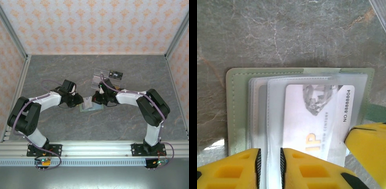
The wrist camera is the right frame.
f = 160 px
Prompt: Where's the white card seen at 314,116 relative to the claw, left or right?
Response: It's right for the white card seen at 314,116.

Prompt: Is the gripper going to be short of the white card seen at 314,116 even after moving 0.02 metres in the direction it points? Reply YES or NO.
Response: YES.

